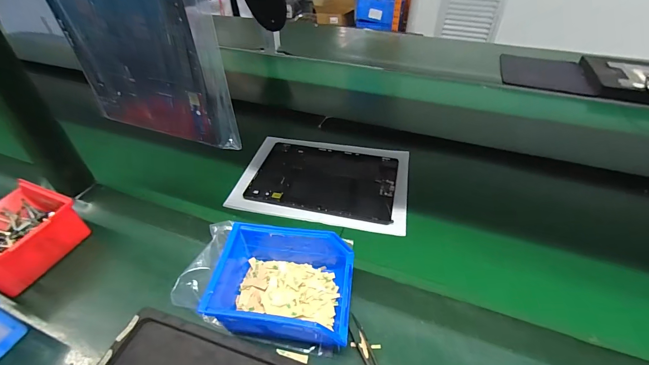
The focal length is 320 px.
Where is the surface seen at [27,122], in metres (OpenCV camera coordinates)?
(-0.408, -0.083, 0.433)

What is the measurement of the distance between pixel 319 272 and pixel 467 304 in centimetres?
17.7

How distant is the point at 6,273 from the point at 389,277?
46.8 centimetres

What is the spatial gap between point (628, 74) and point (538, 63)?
0.208 meters

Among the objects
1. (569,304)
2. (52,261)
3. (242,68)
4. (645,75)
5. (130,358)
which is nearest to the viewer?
(130,358)

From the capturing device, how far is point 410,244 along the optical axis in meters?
0.445

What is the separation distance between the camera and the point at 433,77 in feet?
3.155

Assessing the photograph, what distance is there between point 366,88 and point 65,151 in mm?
791

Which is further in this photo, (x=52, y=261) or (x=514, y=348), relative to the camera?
(x=52, y=261)

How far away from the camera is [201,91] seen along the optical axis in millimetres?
300

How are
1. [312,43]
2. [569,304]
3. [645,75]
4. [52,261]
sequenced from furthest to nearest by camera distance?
[312,43] → [645,75] → [52,261] → [569,304]

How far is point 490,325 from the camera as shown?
13.75 inches

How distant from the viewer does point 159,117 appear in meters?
0.353

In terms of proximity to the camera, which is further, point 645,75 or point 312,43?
point 312,43

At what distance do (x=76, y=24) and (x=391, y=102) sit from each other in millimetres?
693

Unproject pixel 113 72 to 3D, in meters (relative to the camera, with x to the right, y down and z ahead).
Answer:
(-0.217, -0.113, 0.325)

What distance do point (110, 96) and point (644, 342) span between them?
0.649 m

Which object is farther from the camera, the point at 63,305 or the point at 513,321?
the point at 63,305

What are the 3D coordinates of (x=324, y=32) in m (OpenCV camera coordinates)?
(-0.001, -0.561, 1.180)

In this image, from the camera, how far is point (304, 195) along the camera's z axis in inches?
20.42

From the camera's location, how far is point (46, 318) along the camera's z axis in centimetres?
39.6

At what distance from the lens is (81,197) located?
533 millimetres

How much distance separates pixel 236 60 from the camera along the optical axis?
103.9cm
